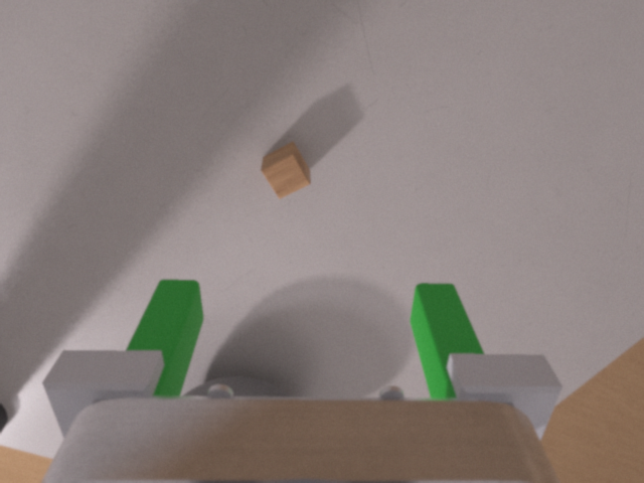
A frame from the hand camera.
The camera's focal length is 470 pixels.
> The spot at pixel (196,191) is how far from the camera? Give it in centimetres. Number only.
36.0
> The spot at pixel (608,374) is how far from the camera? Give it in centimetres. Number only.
173.4
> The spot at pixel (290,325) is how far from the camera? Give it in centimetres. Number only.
43.8
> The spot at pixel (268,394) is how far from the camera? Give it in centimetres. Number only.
41.8
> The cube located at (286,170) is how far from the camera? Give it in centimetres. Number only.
32.6
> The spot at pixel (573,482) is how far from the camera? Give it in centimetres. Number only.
211.8
